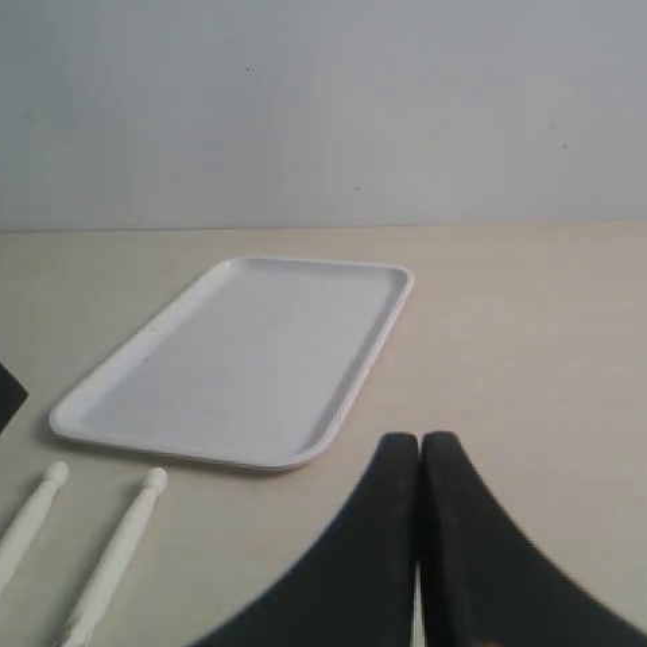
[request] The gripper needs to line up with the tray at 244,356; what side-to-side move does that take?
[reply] Estimate: 12.3 centimeters left.
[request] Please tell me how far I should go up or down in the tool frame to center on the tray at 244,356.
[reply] You'd move 14.1 centimeters down.
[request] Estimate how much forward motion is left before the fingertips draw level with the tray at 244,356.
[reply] 34.9 centimeters.
